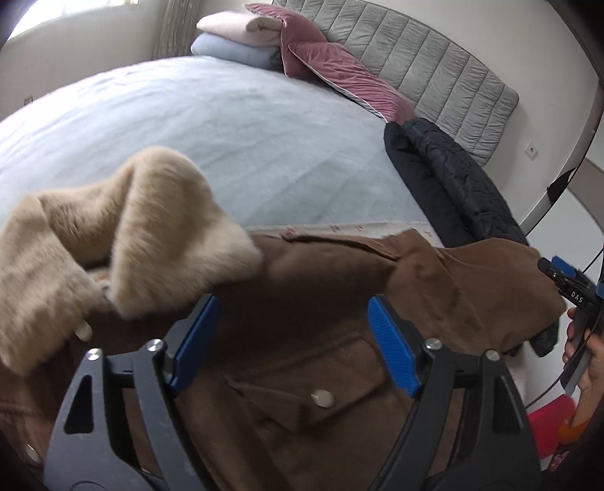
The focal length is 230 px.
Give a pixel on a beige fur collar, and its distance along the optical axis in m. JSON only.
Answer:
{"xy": [151, 234], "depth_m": 0.126}

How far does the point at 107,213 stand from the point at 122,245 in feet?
0.153

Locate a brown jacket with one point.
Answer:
[302, 302]

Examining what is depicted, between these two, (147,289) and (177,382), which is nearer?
(177,382)

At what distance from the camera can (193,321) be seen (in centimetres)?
8.4

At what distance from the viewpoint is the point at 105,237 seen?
0.440 feet

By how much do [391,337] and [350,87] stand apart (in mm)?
1089

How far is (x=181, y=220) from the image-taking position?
0.145 m

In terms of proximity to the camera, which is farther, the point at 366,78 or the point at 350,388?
the point at 366,78

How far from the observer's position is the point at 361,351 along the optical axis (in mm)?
174

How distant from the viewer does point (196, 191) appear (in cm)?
16.0

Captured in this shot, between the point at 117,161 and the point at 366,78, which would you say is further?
the point at 366,78

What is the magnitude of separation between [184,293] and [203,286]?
13 mm

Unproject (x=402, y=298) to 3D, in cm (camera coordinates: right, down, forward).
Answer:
(11.0, 5.8, 21.7)

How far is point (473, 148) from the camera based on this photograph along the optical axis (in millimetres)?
972

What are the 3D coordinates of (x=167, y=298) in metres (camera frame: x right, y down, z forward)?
(-0.078, 0.034, 0.124)

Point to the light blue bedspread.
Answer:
[189, 132]

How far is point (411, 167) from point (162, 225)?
0.521 metres

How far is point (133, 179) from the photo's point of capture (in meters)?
0.139

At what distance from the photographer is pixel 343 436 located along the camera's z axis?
0.411 feet
